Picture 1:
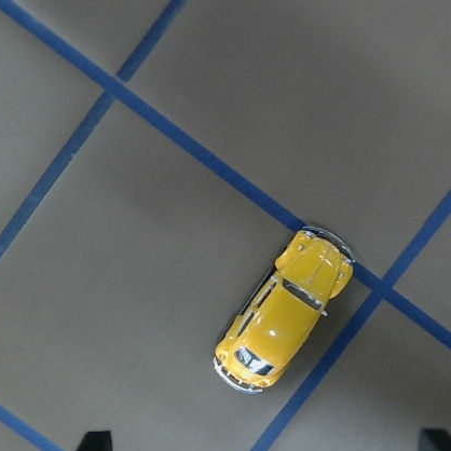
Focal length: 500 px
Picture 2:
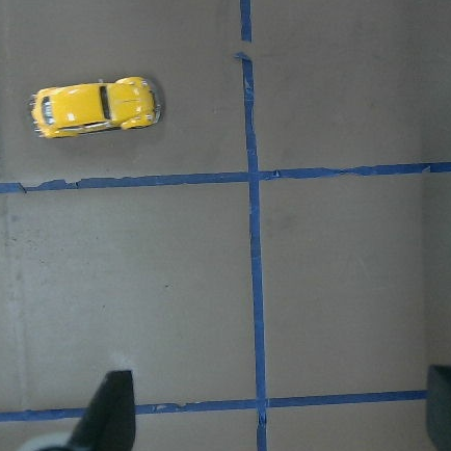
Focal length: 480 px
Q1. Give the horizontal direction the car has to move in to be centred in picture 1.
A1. left

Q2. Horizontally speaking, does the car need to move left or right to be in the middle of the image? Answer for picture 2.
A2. right

